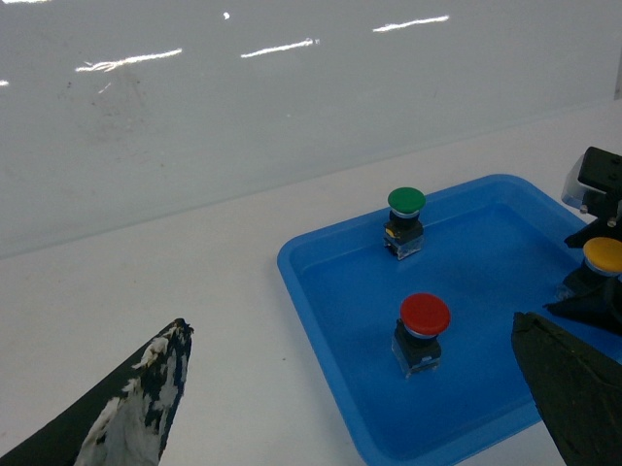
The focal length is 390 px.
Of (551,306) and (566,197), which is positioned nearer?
(566,197)

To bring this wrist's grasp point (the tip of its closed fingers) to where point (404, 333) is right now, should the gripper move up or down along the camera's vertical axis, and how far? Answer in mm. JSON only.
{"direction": "down", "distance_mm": 51}

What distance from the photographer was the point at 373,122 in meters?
0.590

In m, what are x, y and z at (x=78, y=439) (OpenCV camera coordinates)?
(-0.039, 0.032, 0.062)

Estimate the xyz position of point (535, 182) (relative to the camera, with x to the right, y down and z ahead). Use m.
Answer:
(0.290, -0.082, 0.525)

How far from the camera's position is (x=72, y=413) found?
68 mm

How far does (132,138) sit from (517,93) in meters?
0.596

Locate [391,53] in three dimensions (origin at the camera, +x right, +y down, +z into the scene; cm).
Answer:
(10.1, -26.9, 55.3)

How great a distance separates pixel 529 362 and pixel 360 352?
276 mm

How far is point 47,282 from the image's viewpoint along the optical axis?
0.460 metres

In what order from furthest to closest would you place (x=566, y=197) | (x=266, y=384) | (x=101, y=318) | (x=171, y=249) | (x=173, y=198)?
1. (x=173, y=198)
2. (x=171, y=249)
3. (x=101, y=318)
4. (x=266, y=384)
5. (x=566, y=197)

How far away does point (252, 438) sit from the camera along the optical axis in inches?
12.42

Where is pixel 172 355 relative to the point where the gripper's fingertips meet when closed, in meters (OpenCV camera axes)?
(-0.044, 0.004, -0.008)

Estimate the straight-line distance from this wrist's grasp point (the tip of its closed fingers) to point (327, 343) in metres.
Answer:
0.245

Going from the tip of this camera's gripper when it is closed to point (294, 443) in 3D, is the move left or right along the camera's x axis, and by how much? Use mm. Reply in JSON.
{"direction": "left", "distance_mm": 29}

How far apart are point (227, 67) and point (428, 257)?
0.346m

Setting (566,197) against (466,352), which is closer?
(566,197)

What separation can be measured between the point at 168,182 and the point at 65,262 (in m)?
0.163

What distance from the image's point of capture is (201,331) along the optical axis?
1.291 ft

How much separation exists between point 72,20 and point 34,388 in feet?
1.287

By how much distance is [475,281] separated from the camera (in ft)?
1.346

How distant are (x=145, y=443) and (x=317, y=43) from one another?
53.6 cm

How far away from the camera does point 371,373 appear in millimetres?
343

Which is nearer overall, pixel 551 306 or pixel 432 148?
pixel 551 306

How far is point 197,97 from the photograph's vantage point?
504 mm

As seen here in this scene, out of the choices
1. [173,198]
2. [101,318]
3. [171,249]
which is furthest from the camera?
[173,198]

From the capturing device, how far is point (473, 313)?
38.1 centimetres
